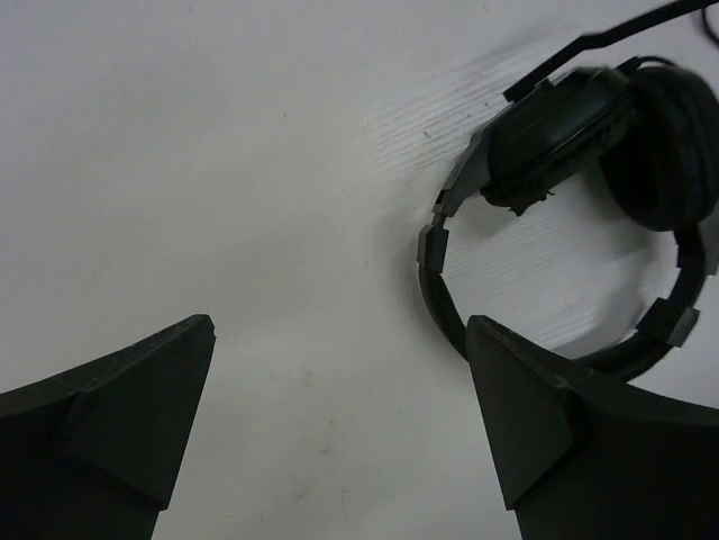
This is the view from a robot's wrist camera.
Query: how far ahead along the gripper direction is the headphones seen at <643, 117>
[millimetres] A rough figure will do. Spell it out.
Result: One hundred twenty-seven millimetres.
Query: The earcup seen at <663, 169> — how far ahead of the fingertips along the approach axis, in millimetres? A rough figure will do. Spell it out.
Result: One hundred eight millimetres.
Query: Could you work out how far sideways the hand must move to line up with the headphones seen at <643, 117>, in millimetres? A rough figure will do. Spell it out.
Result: One hundred fifty-five millimetres to the right.
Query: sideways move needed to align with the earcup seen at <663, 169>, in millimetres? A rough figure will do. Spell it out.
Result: One hundred sixty-seven millimetres to the right.
